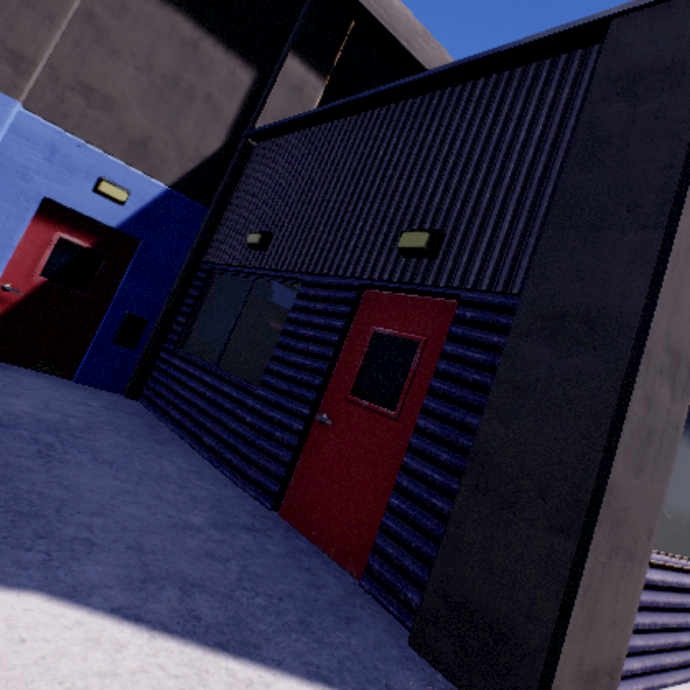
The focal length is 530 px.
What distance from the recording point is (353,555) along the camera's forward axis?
4.65 m

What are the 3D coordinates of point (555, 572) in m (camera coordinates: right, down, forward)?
(1.20, 1.27, 2.98)

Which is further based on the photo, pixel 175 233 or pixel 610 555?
pixel 175 233

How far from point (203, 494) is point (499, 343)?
3.24 metres

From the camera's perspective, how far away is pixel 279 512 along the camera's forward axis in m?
5.62

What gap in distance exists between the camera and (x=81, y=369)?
9065 millimetres

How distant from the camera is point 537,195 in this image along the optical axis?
13.8 feet

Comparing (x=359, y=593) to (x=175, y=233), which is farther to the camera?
(x=175, y=233)

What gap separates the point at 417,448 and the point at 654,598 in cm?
221

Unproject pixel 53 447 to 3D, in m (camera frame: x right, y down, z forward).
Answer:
(-2.62, 0.90, 5.29)

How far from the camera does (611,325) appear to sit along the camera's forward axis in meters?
3.15

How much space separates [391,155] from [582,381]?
157 inches

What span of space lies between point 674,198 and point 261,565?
12.7 ft

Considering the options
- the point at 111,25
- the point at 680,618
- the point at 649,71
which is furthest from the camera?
the point at 111,25

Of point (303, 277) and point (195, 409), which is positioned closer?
point (303, 277)

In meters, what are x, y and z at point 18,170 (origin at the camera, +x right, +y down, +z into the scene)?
(-4.69, -2.59, 8.10)

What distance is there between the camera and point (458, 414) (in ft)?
13.6

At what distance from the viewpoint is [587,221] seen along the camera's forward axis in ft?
11.5

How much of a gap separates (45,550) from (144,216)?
6.90 metres

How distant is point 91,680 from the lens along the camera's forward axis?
93.7 inches

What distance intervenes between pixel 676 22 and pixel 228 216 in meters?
7.50

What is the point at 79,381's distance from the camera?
358 inches

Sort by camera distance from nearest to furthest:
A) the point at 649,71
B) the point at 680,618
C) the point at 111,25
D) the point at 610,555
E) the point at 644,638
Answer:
the point at 610,555 → the point at 649,71 → the point at 644,638 → the point at 680,618 → the point at 111,25
